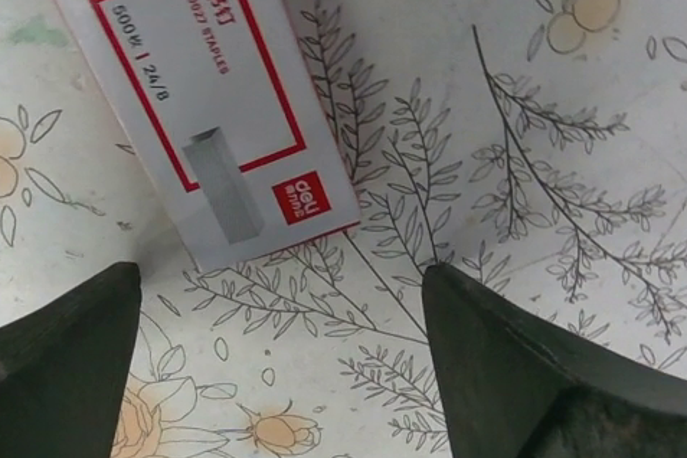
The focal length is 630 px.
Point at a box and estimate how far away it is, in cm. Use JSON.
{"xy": [173, 12], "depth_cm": 11.4}
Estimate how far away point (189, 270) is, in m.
0.153
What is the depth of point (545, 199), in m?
0.146
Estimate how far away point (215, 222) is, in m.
0.134
